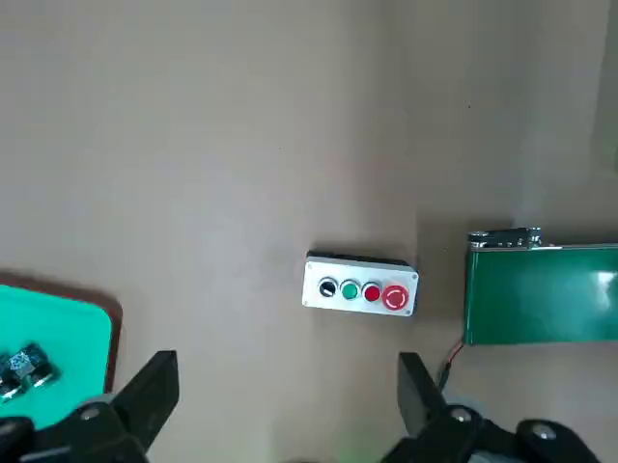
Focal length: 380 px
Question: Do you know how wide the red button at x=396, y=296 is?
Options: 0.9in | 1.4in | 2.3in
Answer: 1.4in

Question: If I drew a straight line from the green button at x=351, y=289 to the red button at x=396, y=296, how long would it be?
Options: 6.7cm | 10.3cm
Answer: 6.7cm

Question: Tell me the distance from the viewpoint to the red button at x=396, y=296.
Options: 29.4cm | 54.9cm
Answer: 54.9cm

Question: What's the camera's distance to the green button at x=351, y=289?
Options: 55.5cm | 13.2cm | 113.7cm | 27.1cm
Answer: 55.5cm

